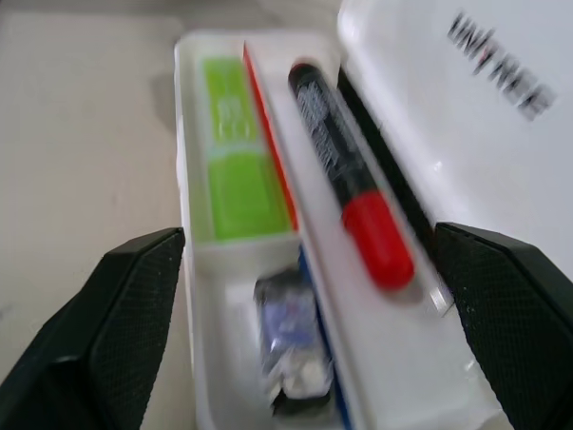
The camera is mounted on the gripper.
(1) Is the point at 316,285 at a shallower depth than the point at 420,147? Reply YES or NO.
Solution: YES.
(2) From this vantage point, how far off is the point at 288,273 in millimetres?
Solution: Roughly 140mm from the viewpoint.
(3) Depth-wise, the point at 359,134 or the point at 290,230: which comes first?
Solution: Going with the point at 290,230.
